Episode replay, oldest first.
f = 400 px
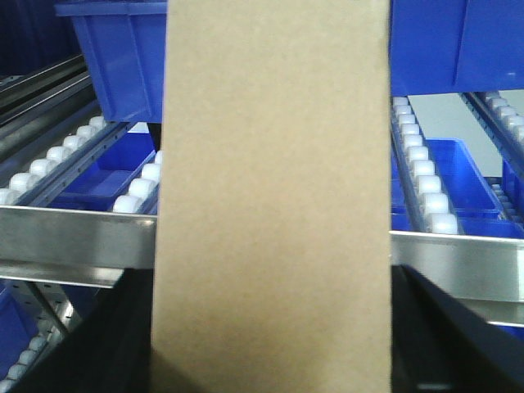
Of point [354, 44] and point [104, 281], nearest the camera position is point [354, 44].
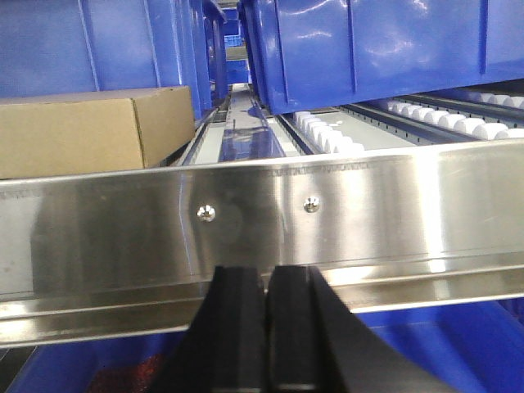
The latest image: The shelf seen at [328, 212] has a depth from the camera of 22cm.
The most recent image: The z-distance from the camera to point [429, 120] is 51cm.
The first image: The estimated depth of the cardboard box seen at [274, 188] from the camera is 9cm.
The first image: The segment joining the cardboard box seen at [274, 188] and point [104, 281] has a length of 35cm.
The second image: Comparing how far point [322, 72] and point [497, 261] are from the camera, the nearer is point [497, 261].
